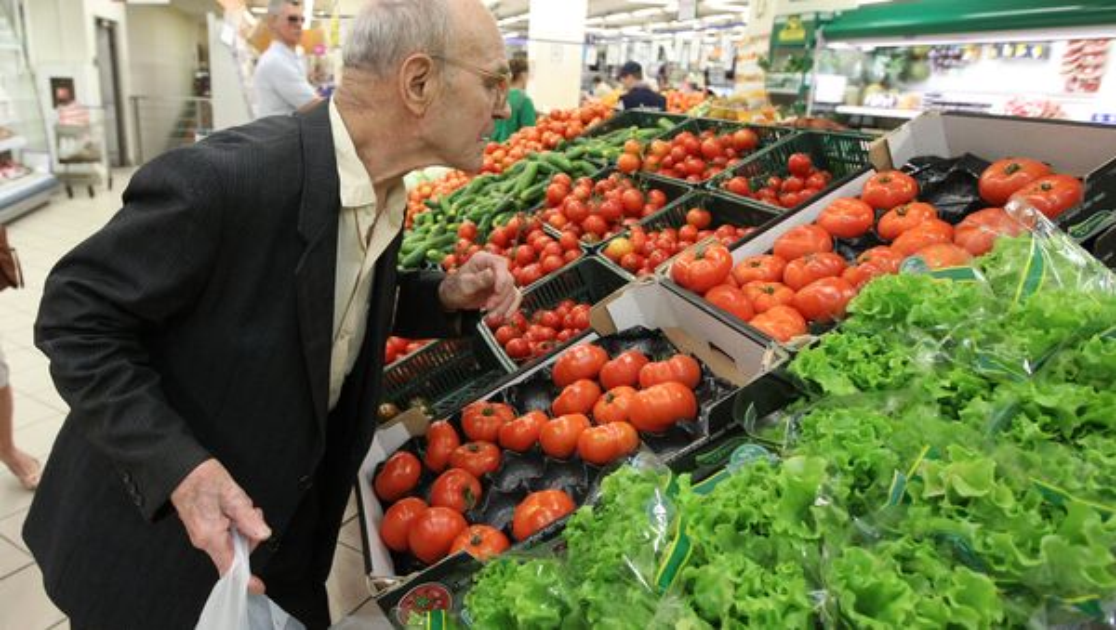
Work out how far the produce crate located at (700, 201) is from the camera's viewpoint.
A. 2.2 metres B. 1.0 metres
A.
